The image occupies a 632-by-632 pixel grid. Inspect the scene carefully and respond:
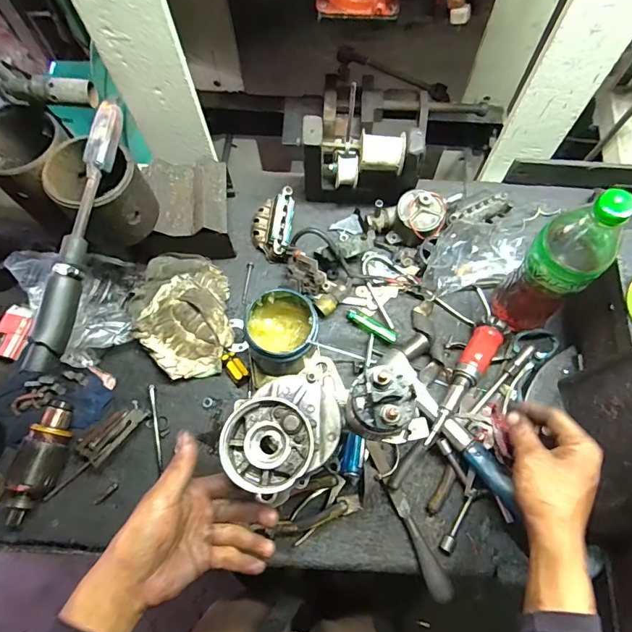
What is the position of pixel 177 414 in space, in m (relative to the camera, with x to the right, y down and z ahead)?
(-0.190, 0.138, 0.594)

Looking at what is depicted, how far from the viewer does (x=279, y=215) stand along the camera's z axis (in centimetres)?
65.1

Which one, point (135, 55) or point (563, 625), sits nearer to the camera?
point (563, 625)

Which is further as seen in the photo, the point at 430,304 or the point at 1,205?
the point at 1,205

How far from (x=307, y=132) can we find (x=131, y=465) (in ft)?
1.636

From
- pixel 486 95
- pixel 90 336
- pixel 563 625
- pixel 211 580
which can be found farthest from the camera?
pixel 211 580

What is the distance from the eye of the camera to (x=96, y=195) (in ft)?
1.418

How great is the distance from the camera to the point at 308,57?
2.047 meters

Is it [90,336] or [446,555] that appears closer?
[446,555]

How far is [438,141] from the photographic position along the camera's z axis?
3.800ft

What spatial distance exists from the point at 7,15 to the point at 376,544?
7.338ft

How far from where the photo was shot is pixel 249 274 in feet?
2.138

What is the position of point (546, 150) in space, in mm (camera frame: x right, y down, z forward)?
(424, -302, 788)

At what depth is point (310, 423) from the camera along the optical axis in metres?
0.380

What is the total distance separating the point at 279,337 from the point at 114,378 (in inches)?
9.68

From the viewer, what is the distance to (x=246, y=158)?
128.9 centimetres

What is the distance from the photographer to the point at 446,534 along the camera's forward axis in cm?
51.5

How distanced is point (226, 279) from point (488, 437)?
0.419 metres

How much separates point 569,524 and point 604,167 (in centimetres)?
55.7

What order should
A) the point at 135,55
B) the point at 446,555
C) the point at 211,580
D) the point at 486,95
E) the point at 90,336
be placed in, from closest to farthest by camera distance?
the point at 446,555
the point at 90,336
the point at 135,55
the point at 486,95
the point at 211,580

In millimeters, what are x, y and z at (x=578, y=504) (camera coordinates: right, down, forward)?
(228, 164, 357)

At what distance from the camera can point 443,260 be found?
1.959ft

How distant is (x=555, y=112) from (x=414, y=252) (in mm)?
353
